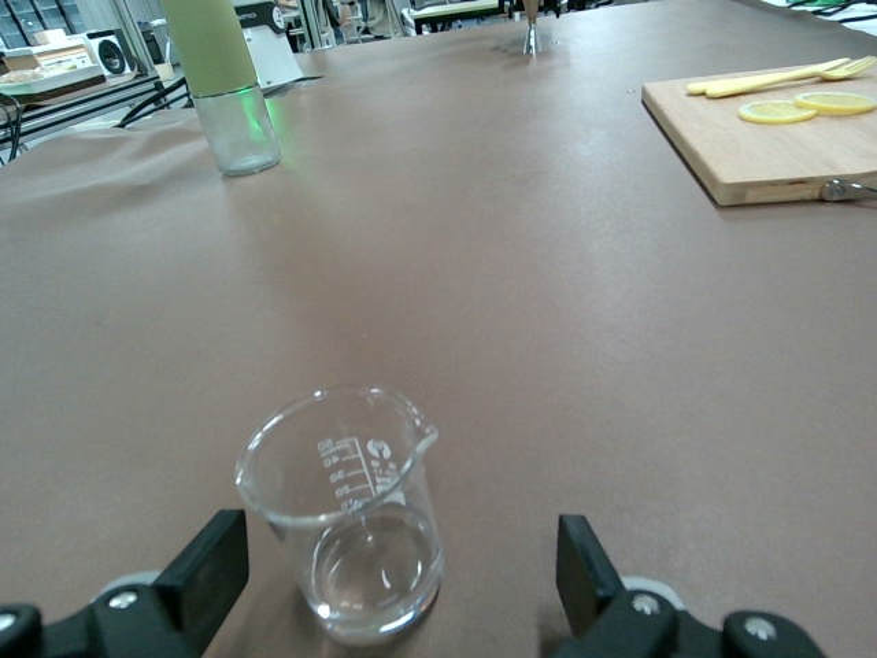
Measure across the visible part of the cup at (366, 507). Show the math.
True size ≈ 7.8 cm
Opposite edges: (300, 399), (428, 607)
Size in the image = √((428 - 300)² + (607 - 399)²) = 244 px
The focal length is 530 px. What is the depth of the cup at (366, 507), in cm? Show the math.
Depth = focal length · true size / size in the image = 530 · 7.8 / 244 = 16.9 cm
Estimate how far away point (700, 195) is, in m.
0.369
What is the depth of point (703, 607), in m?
0.146
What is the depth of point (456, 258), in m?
0.342
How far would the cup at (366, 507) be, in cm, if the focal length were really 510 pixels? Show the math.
Depth = focal length · true size / size in the image = 510 · 7.8 / 244 = 16.3 cm
